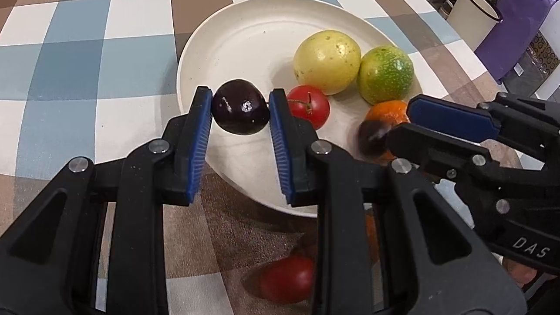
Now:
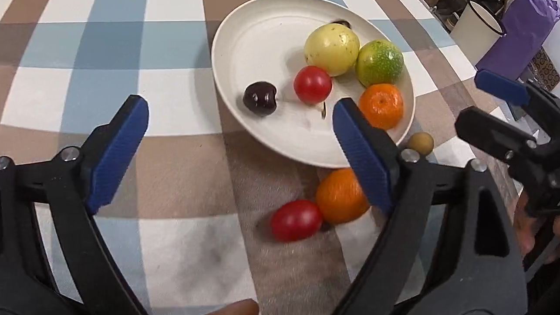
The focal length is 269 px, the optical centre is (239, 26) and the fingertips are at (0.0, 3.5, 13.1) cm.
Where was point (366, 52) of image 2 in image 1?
[370, 62]
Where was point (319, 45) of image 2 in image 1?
[312, 60]
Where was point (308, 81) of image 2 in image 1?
[299, 105]
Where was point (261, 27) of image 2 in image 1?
[241, 37]
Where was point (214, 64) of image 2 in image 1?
[179, 90]
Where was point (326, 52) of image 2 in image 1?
[321, 67]
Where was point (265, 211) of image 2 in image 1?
[253, 270]
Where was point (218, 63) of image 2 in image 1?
[186, 88]
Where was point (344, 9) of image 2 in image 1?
[337, 9]
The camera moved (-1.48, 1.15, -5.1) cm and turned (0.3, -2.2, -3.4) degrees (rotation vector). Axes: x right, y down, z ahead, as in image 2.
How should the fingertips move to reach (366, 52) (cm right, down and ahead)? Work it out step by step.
Match in image 1: (370, 62)
Lens distortion: too large to triangulate
Depth by eye ~ 25.0 cm
Right of the camera ~ 12.9 cm
Down from the camera ~ 2.6 cm
From the fingertips = (right, down, depth) - fingertips = (12.9, 2.6, 25.0) - (0.0, 3.5, 13.1) = (12.9, -0.9, 11.9) cm
Between the fingers? no
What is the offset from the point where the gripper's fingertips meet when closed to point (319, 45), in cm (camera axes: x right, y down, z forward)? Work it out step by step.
Match in image 1: (312, 60)
Lens distortion: small
With the camera's turn undone = (312, 60) rotated by (-0.3, 2.2, 3.4) degrees = (321, 66)
Shift in y = 66 - 45 = 21 px
Pixels from centre = 66 - 26 = 40 px
Depth = (focal length * move down - pixels from centre * move ahead) / shift = (269 * 1.15 - 40 * (-5.1)) / 21 = (309.35 - (-204)) / 21 = 513.35 / 21 = 24.4 cm
Right of the camera ~ 7.5 cm
Down from the camera ~ 1.8 cm
From the fingertips = (right, down, depth) - fingertips = (7.5, 1.8, 24.4) - (0.0, 3.5, 13.1) = (7.5, -1.7, 11.3) cm
Between the fingers? no
